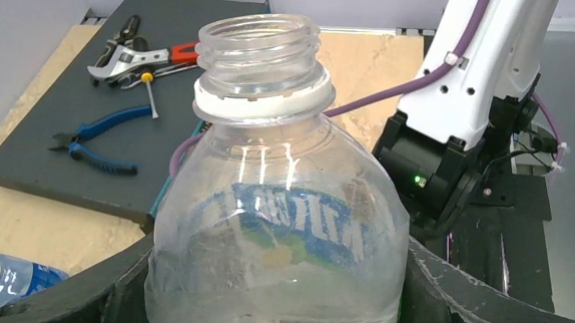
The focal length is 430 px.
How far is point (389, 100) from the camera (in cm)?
68.3
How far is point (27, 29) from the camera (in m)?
0.774
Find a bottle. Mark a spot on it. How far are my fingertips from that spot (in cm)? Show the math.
Where the fingertips would meet: at (287, 225), depth: about 14.8 cm
Bottle: at (280, 234), depth: about 8.7 cm
Forward = object depth - fingertip depth = 8.7 - 14.8 = -6.1 cm
Right of the fingertips: about 0.2 cm
Down from the fingertips: about -0.8 cm
Total distance = sqrt(forward^2 + right^2 + down^2) = sqrt((-6.1)^2 + 0.2^2 + (-0.8)^2) = 6.2 cm
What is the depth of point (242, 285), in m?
0.088
